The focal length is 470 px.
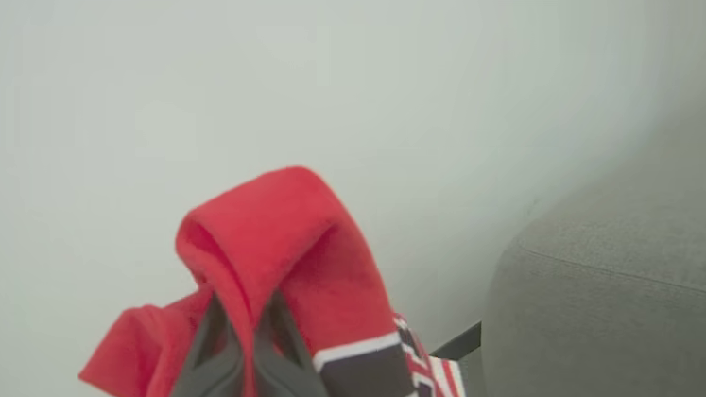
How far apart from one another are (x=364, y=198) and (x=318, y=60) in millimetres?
201

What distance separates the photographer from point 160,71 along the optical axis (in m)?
0.490

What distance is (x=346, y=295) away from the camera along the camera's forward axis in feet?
0.304

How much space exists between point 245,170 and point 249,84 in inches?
4.06

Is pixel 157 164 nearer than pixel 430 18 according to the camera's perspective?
Yes

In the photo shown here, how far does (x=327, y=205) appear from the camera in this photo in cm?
9.4

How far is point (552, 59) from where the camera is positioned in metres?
0.855

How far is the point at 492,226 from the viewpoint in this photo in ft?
2.792

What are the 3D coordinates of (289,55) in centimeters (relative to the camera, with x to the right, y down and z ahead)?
(-7.8, -17.5, 57.8)

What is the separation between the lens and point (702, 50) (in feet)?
3.796

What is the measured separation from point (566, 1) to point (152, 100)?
69.7 cm

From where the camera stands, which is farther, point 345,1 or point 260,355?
point 345,1

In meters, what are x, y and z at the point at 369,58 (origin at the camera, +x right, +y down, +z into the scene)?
(0.018, -0.185, 0.646)

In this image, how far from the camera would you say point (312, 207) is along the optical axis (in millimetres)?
92

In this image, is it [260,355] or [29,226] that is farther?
[29,226]

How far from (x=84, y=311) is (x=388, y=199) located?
0.441 metres

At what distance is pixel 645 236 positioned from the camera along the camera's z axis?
441 mm

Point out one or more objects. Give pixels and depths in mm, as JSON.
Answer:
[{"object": "jersey", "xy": [303, 227], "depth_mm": 88}]
